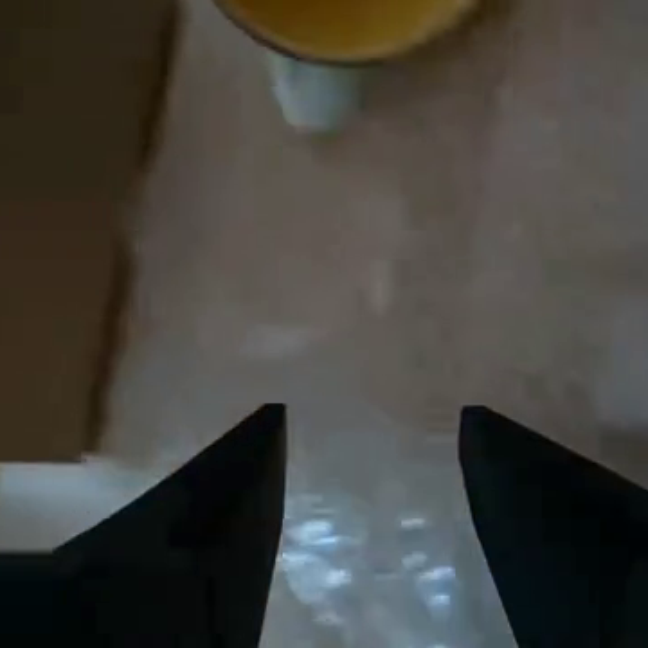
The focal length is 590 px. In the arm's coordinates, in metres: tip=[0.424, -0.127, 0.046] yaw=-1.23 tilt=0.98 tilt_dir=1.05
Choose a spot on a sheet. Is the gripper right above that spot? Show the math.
Sheet: at (369, 418)
Going straight down, the gripper lands at: (454, 447)
Gap right in the picture ≈ -0.024 m
Gap up in the picture ≈ 0.010 m
Picture right, in the arm's axes = (cos(yaw), sin(yaw)) = (cos(-1.23), sin(-1.23)) = (0.334, -0.942)
Picture up, in the arm's axes = (-sin(yaw), cos(yaw)) = (0.942, 0.334)
Move = gap right × picture right + gap up × picture up = -0.024 × (0.334, -0.942) + 0.010 × (0.942, 0.334) = (0.001, 0.026) m
New position = tip + move = (0.424, -0.127) + (0.001, 0.026) = (0.425, -0.101) m
Length of the move = √(0.001² + 0.026²) = 0.026 m
Lined up (within 0.02 m)? 0.026 ≥ 0.02, so no
